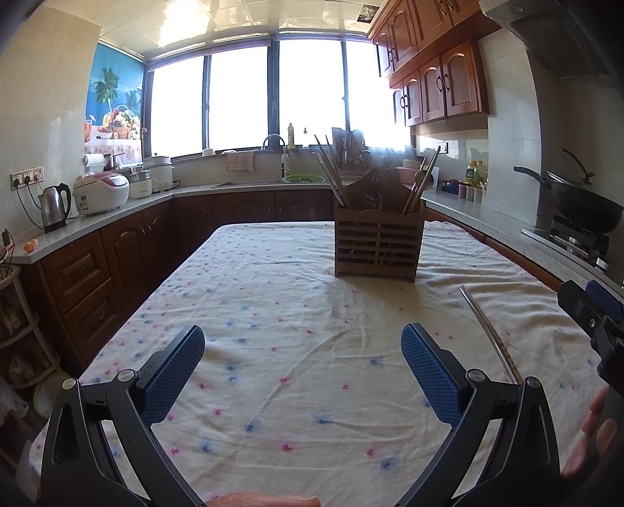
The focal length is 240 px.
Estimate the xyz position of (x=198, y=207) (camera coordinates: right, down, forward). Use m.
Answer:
(-0.669, -0.321, 1.467)

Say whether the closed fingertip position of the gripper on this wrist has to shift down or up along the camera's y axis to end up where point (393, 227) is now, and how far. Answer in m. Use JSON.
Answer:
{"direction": "up", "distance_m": 0.079}

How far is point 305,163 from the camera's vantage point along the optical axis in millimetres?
1873

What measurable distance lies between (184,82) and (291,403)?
266.8cm

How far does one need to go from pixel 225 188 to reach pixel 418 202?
4.279 ft

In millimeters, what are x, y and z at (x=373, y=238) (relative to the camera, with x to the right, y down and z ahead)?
(116, -27, 371)

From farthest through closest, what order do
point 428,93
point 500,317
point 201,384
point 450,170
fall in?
point 450,170, point 428,93, point 500,317, point 201,384

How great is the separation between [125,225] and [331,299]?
3.748 ft

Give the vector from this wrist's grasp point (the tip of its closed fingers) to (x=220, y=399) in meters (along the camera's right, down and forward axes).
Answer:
(-0.071, 0.093, 0.048)

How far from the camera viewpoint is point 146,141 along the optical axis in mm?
1880

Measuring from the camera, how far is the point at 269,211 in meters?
1.488

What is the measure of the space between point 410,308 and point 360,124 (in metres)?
2.115

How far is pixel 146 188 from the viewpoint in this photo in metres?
1.380

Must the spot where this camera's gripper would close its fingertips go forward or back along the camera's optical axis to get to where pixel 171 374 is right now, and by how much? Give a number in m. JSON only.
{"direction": "back", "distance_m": 0.058}

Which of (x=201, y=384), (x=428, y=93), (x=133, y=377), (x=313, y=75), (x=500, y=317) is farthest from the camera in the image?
(x=313, y=75)

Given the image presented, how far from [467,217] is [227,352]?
2.601ft

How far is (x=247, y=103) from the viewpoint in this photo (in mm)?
1871

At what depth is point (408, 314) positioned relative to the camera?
0.295m

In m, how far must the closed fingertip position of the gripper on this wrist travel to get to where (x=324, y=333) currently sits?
0.151

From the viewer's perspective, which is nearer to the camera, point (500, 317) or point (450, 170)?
point (500, 317)

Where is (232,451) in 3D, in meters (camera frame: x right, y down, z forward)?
(-0.051, 0.146, 0.131)

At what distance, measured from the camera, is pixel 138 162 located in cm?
184.1

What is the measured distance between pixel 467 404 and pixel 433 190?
1543 mm

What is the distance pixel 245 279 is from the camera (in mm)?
395

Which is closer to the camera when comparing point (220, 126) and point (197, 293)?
point (197, 293)

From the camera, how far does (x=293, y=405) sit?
0.177m

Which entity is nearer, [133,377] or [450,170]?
[133,377]
